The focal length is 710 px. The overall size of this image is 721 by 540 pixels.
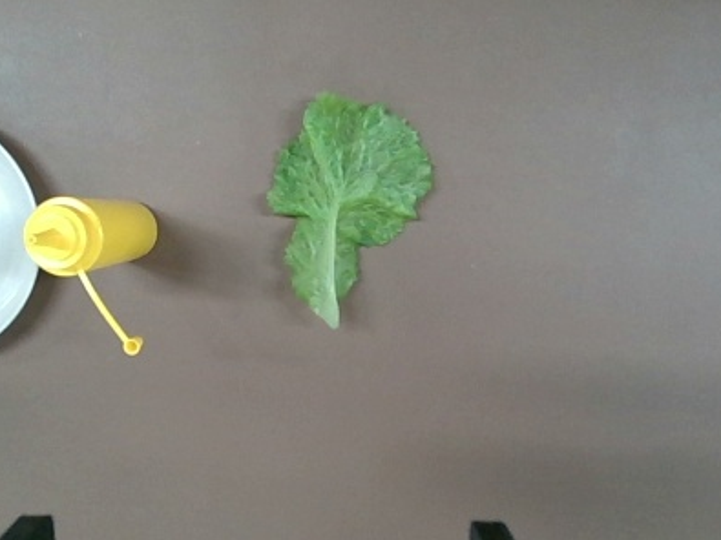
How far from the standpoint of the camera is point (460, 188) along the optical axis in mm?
558

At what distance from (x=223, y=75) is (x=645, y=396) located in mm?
419

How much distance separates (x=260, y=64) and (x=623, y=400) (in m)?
0.391

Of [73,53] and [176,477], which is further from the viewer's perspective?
[176,477]

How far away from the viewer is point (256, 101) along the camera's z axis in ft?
1.792

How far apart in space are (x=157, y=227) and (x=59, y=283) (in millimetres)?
93

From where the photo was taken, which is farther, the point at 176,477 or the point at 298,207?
the point at 176,477

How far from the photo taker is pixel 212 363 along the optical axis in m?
0.565

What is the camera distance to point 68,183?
0.547 meters

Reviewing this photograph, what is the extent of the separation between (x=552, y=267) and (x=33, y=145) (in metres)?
0.420

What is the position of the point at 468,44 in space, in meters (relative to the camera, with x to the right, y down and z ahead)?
(0.081, -0.172, 0.547)

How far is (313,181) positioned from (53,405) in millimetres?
282

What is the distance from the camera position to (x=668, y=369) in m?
0.575

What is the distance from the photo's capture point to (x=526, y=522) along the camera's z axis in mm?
584

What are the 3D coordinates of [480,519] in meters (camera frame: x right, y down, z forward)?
(0.098, 0.204, 0.582)

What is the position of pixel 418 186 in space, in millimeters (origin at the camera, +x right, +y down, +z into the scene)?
(44, -64, 547)

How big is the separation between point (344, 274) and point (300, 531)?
219 mm

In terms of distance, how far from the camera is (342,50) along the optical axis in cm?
54.4

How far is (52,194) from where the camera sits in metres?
0.548

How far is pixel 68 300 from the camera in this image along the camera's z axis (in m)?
0.556
